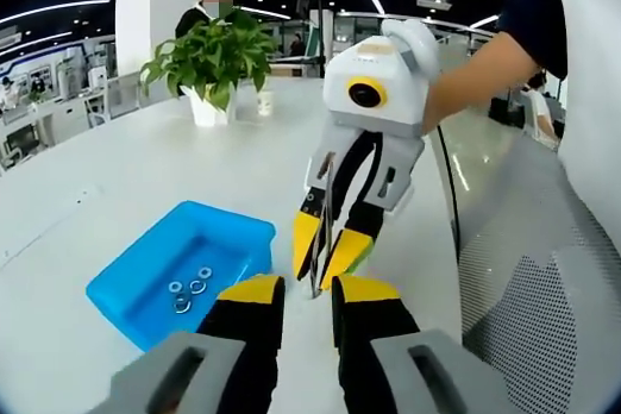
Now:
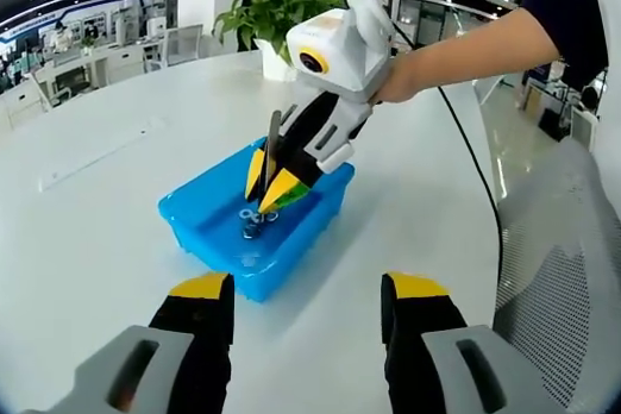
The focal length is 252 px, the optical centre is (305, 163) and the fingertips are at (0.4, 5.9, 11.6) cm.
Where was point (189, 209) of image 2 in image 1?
[118, 291]
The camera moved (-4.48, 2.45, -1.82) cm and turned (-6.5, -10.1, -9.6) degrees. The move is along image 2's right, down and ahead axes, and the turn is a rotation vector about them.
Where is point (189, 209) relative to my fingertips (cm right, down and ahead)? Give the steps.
Same point in image 1: (118, 291)
Lens distortion: too large to triangulate
Estimated depth ≈ 22.5 cm
Right of the camera ≈ -11.4 cm
Down from the camera ≈ 4.6 cm
From the fingertips = (right, down, depth) - fingertips = (-11.4, 4.6, 22.5) - (0.4, 5.9, 11.6) = (-11.8, -1.3, 10.9) cm
Is that point where the fingertips would close? no
